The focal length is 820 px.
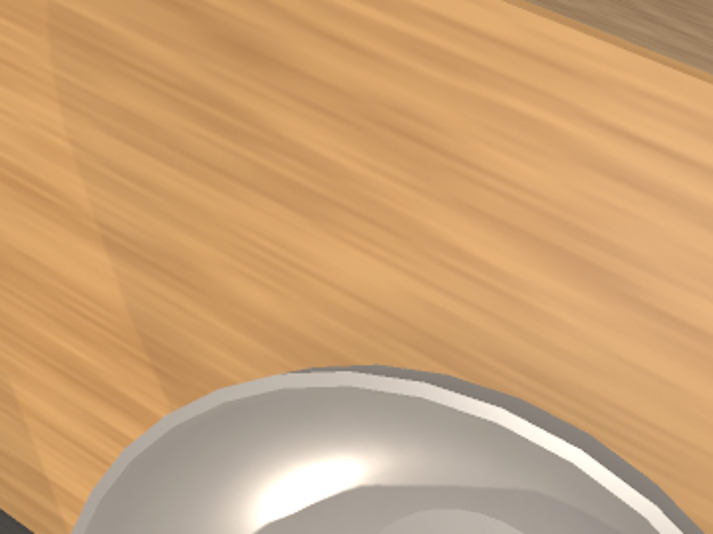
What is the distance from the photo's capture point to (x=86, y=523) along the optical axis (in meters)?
0.194

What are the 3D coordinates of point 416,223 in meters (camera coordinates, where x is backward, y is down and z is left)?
(-0.217, -0.011, -0.016)

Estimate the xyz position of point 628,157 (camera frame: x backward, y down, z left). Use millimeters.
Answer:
(-191, -26, -64)

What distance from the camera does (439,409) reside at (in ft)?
0.635

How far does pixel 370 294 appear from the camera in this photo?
225mm

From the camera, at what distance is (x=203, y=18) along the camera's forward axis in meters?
0.237

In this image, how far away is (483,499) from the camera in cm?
21.2

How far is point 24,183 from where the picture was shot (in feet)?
0.903

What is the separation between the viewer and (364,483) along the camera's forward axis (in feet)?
0.741

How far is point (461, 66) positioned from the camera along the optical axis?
0.206m

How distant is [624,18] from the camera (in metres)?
0.919

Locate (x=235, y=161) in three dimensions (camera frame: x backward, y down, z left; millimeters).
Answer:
(-239, -30, 34)
